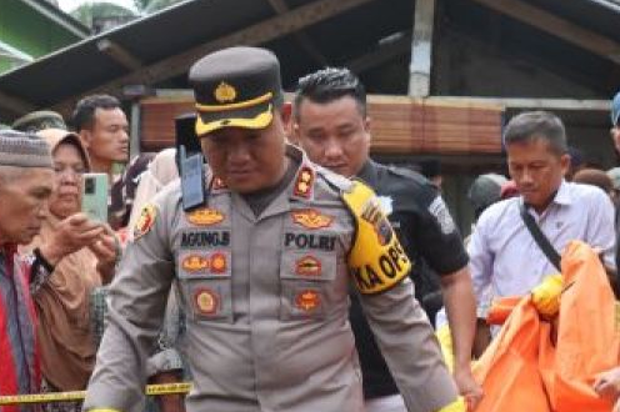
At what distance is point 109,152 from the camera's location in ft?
18.3

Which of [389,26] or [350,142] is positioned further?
[389,26]

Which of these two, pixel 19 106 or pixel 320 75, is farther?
pixel 19 106

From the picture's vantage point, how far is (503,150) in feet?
32.8

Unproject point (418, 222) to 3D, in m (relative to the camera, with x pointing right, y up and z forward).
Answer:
(0.39, -0.06, 4.46)

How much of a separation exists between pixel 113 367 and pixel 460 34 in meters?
9.16

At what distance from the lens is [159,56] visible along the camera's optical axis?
11.2m

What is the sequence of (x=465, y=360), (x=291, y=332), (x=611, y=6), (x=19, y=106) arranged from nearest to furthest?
(x=291, y=332) → (x=465, y=360) → (x=611, y=6) → (x=19, y=106)

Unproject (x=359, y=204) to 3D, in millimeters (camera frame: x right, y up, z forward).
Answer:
(144, 5, 3591)

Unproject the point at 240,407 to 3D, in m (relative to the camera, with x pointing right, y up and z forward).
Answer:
(-0.20, -0.57, 3.49)

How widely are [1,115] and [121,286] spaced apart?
27.3 feet

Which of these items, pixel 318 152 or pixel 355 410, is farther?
pixel 318 152

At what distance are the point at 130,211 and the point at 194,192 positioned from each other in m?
1.92

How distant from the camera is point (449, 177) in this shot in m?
10.8

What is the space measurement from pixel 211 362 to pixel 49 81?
312 inches

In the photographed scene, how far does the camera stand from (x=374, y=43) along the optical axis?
41.8 feet

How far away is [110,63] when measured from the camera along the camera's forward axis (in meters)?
11.0

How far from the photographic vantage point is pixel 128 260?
371cm

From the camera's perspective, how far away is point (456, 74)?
12.3 meters

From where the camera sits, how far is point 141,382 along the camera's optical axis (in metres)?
3.67

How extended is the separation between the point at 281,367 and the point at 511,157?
2235mm

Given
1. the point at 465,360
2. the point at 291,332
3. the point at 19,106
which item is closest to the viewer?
the point at 291,332

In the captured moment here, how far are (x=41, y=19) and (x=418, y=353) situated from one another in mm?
21123
